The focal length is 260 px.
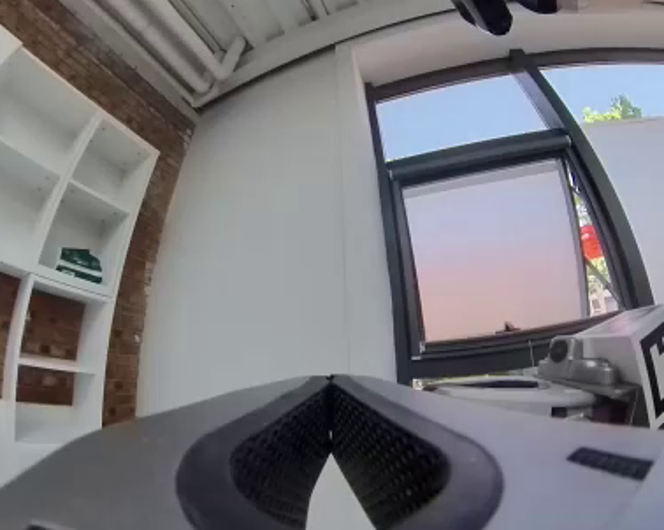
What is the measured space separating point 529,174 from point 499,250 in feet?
1.402

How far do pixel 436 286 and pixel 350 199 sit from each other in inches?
20.47

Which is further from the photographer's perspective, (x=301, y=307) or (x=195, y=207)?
(x=195, y=207)

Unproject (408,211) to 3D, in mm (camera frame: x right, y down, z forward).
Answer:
(366, -253, 1221)

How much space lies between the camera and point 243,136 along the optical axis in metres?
1.365

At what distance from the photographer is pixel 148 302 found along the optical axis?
1.226 metres

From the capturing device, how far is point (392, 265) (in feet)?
3.428

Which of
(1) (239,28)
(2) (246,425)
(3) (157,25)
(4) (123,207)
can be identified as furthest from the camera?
(1) (239,28)

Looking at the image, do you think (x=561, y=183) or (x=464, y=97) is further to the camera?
(x=464, y=97)

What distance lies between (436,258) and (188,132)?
1.805 meters

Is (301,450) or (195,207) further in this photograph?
(195,207)

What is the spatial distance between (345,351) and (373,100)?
1.416 metres

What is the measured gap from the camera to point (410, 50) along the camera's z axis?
123.5cm

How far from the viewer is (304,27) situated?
1.323 m

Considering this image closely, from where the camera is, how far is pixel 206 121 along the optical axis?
1616mm

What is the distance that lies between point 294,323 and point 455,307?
64.6 centimetres

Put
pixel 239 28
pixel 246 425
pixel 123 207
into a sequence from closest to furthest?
pixel 246 425 < pixel 123 207 < pixel 239 28

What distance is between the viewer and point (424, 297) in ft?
3.559

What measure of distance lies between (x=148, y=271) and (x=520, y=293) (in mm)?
1775

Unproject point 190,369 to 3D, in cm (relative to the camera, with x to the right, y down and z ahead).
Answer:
(-58.0, 44.1, 99.8)

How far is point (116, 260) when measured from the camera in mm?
832

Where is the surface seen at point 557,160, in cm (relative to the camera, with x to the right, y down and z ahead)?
(108.9, -47.8, 98.7)

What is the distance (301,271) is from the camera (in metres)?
0.939
